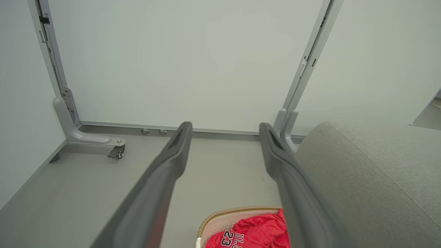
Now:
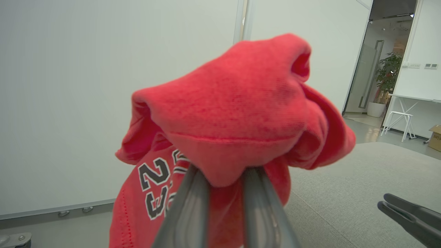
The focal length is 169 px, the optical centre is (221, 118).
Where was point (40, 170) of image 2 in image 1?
[132, 91]
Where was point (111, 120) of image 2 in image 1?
[192, 55]
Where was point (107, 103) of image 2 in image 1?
[191, 37]
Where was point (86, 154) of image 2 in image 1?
[168, 84]
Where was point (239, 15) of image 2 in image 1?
out of view
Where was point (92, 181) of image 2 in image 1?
[170, 108]
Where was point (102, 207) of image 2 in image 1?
[174, 132]
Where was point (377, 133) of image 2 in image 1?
out of view
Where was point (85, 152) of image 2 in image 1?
[168, 82]
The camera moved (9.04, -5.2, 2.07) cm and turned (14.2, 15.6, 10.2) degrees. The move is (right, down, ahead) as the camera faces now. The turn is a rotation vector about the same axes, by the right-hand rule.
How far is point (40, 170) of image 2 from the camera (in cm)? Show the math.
Match in image 1: (132, 91)
Lens distortion: too large to triangulate
Estimated depth ≈ 55.1 cm
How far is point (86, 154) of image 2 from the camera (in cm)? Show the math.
Match in image 1: (168, 84)
Lens distortion: too large to triangulate
Estimated depth ≈ 60.8 cm
